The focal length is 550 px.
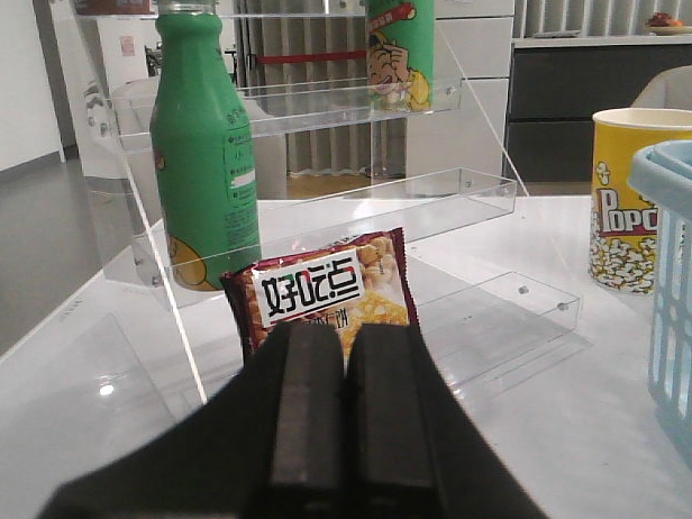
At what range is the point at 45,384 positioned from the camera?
18.21 inches

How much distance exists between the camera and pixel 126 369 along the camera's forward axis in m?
0.481

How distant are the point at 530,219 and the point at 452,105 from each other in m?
0.313

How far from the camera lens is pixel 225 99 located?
351 millimetres

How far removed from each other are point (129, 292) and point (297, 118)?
302 millimetres

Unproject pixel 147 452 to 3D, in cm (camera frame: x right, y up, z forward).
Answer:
(-2.4, -2.4, 7.0)

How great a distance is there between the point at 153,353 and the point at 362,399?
1.502ft

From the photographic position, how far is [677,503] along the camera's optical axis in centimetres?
33.3

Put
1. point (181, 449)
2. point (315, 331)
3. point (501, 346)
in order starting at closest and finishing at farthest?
point (181, 449), point (315, 331), point (501, 346)

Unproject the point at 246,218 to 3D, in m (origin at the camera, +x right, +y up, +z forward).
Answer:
(-0.069, 0.028, 0.380)

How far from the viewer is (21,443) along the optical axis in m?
0.399

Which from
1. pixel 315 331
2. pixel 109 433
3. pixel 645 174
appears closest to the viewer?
pixel 315 331

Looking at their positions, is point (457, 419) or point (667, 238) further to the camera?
point (667, 238)

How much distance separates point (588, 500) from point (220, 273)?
26.9 centimetres

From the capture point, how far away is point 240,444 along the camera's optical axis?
73 millimetres

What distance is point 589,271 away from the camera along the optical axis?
623mm

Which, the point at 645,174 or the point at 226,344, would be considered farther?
the point at 226,344

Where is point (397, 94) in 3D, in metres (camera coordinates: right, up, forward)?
(0.048, 0.156, 0.516)

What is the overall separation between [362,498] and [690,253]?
1.014 feet

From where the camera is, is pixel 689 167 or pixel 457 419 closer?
pixel 457 419

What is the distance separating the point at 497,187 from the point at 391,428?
46.7 cm

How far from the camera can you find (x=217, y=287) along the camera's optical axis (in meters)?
0.380

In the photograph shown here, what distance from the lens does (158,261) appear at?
34.8cm
